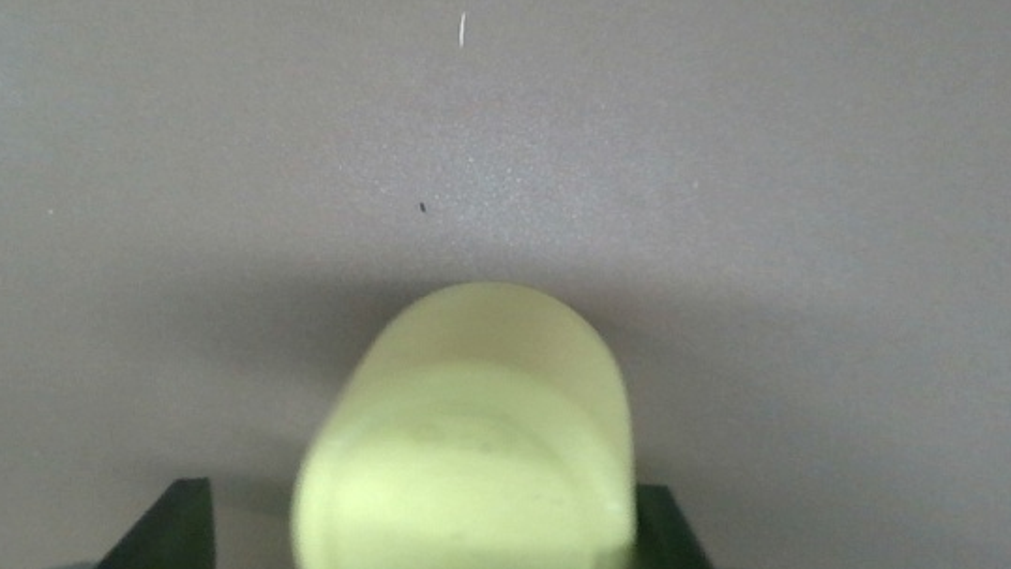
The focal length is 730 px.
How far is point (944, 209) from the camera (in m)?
0.191
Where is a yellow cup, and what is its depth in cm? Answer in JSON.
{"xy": [466, 509], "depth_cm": 11.6}
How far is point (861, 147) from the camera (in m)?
0.193
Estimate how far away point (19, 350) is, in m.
0.208
